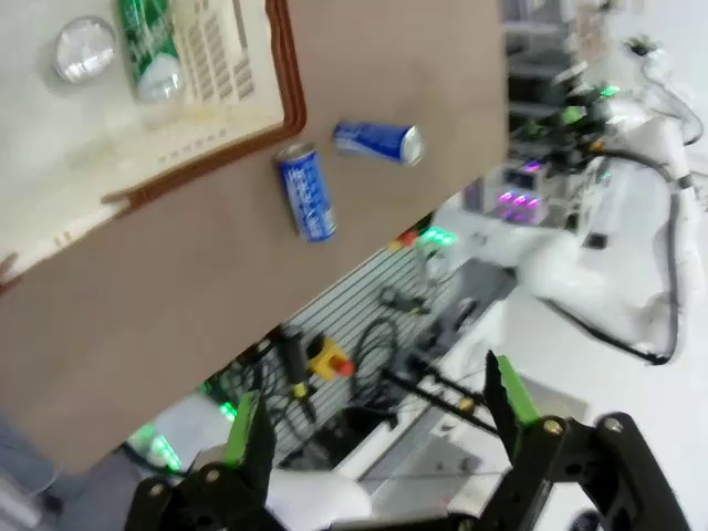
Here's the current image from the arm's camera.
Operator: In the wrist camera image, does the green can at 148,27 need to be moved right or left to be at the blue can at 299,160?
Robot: Right
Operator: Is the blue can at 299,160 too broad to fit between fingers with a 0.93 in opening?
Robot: Yes
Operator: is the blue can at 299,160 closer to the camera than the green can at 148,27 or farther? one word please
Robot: Farther
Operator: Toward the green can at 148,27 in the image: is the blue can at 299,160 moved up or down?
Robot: Up
